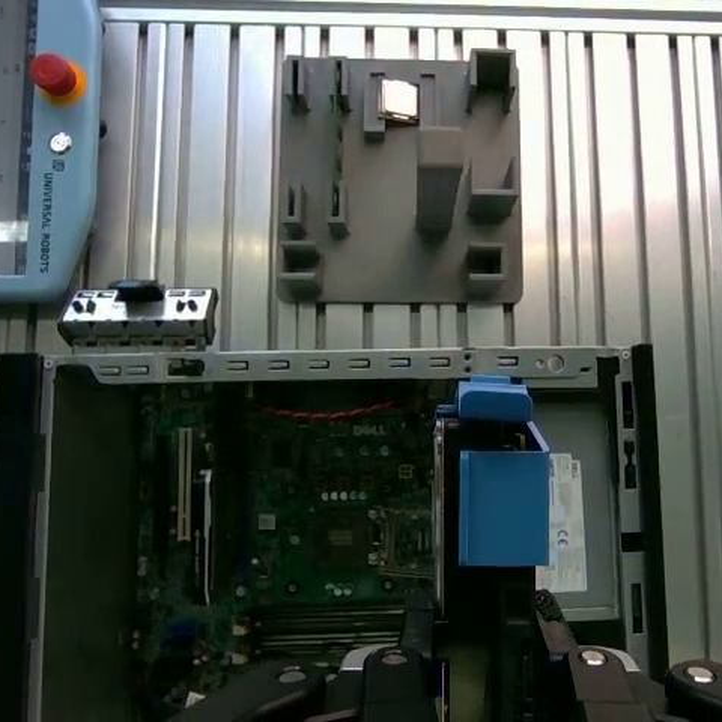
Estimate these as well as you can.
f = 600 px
I need the width of the grey parts fixture at (403, 172). Use centimeters.
20.3
So how far away from us is the grey parts fixture at (403, 172) in this picture (centimeters)?
50.8
Could you estimate how far the teach pendant at (29, 136) is from the camera (centimeters)?
46.7
